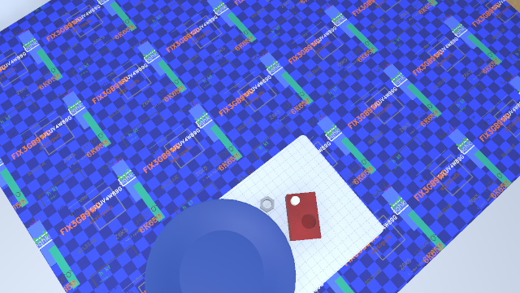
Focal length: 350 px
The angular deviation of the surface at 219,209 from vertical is 67 deg.
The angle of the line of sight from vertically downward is 15 deg.
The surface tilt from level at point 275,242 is 23 deg.
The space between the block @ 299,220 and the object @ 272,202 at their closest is 0.021 metres.
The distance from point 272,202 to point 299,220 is 0.064 metres.
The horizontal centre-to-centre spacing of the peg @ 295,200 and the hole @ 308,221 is 0.042 metres.
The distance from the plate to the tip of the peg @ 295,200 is 0.016 metres.
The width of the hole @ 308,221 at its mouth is 0.026 metres.
